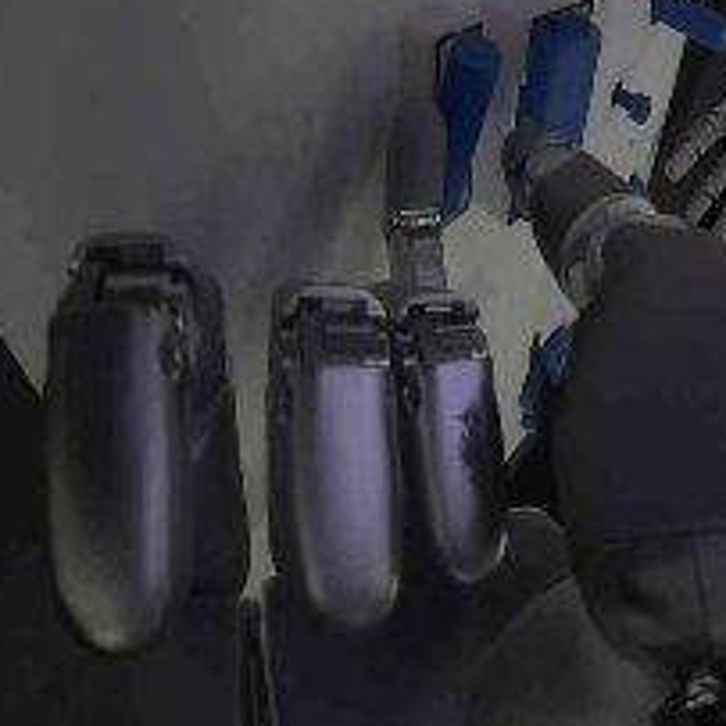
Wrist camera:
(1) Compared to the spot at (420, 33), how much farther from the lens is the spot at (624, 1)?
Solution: 5 centimetres
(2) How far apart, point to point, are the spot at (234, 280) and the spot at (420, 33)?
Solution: 8 centimetres
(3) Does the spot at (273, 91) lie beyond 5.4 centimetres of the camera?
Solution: yep
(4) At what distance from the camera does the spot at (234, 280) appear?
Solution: 13 centimetres
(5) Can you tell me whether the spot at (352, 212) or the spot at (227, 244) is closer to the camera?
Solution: the spot at (227, 244)
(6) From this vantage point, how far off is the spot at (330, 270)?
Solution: 15 centimetres
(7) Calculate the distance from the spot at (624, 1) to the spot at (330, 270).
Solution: 17 centimetres
